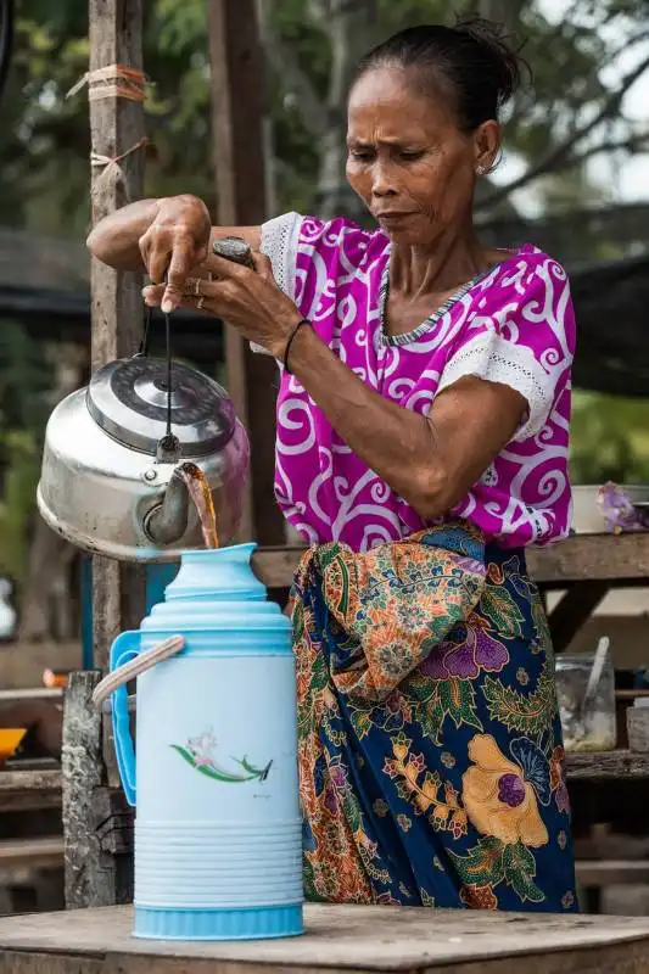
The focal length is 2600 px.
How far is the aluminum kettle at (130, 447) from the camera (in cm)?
365.8
